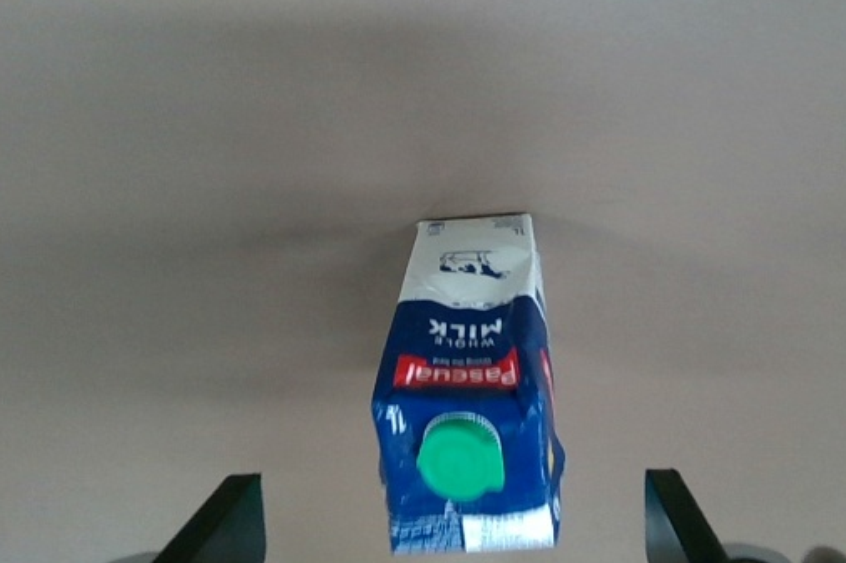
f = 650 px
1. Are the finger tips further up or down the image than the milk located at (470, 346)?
down
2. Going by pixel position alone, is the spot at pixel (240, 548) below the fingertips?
yes
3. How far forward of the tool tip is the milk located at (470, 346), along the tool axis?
125 mm
